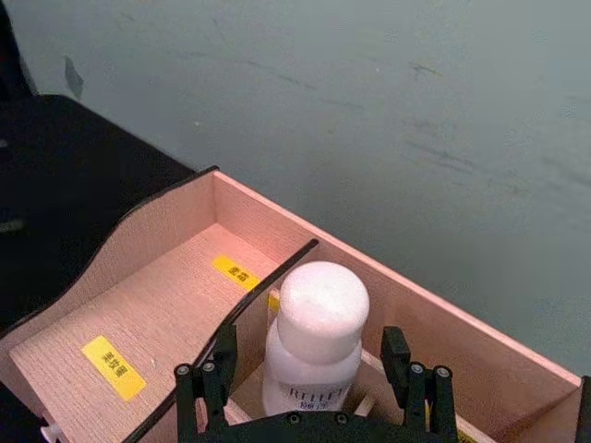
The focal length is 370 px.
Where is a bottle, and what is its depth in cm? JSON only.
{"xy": [312, 359], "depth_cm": 14.3}
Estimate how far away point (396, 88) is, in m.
0.292
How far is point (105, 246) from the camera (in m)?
0.244
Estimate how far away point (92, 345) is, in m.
0.230
